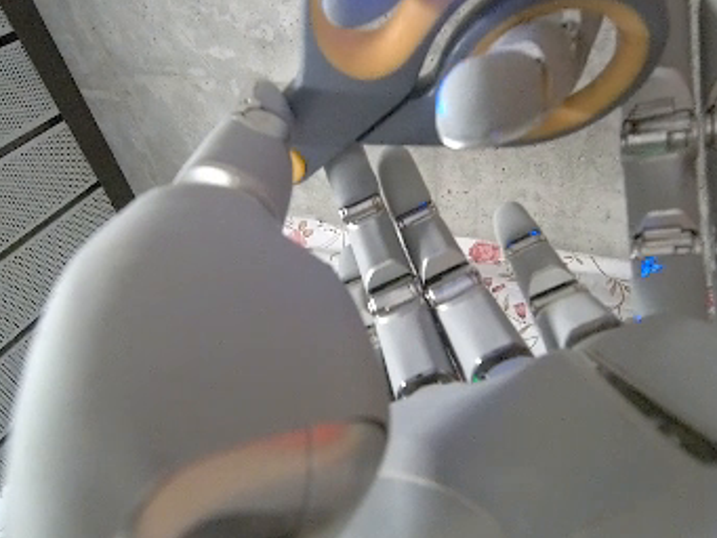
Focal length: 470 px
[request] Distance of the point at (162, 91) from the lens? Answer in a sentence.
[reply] I'd say 1.175 m.
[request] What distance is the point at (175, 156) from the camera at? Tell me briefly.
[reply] About 1.305 m from the camera.
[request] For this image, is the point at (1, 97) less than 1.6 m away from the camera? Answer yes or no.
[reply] Yes.
